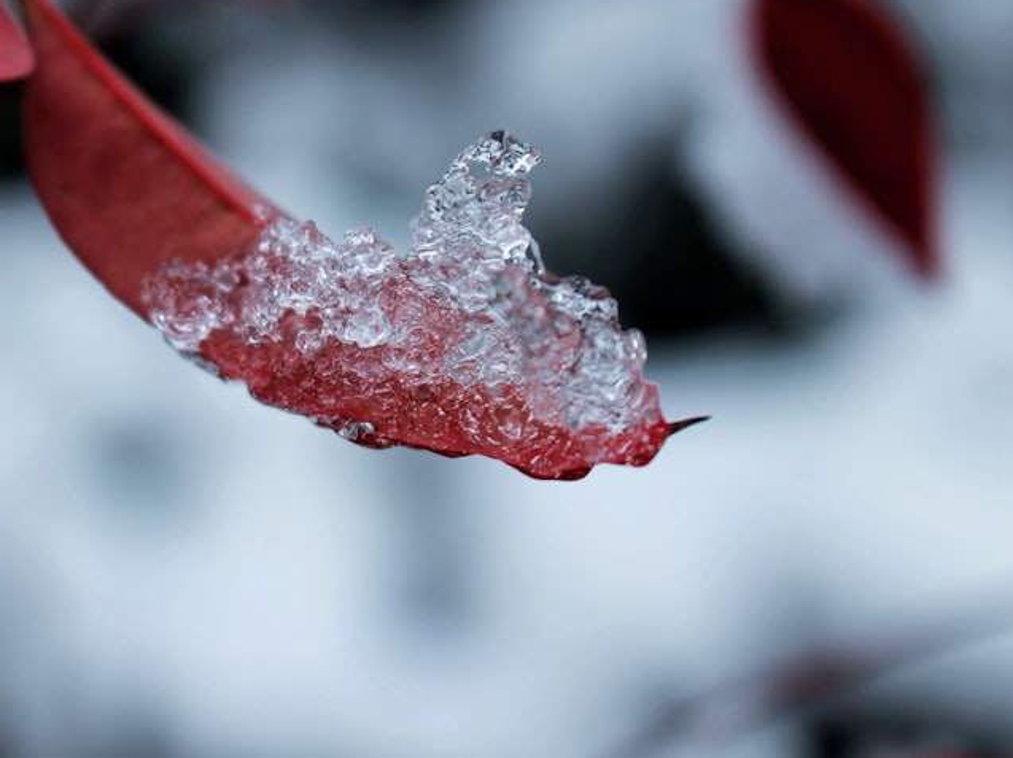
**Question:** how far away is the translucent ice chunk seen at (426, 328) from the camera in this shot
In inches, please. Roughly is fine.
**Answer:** ~3 inches

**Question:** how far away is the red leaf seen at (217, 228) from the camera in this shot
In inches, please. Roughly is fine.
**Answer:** ~4 inches

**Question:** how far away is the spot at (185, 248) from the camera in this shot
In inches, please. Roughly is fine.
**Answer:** ~4 inches

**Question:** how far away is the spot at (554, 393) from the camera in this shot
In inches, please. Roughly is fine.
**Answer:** ~3 inches

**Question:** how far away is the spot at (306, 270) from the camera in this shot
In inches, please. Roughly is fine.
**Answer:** ~4 inches

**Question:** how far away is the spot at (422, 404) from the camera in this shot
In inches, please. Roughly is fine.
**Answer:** ~3 inches

